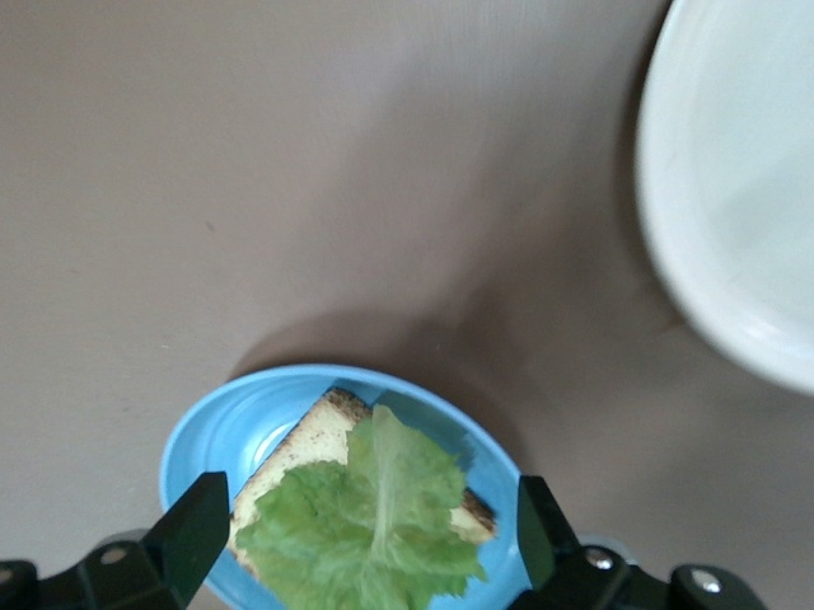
**Question:** What's the approach distance from the fingertips to the ruffled green lettuce leaf at [369, 528]? Round it.
**Answer:** 2 inches

**Question:** Does the cream-white plate at [737, 192] lie on the left-hand or right-hand side of the gripper?
**Answer:** Right

**Question:** Tell me whether the blue plate at [202, 439] is left or right of the end effector.
**Answer:** Left

**Question:** Check the wrist cam and decide if the hand goes up or down to aim at the cream-white plate at [737, 192].
**Answer:** Up

**Question:** Along the gripper's pointing direction, would the blue plate at [202, 439] lie beyond a 2 inches advance? Yes or no?
**Answer:** Yes

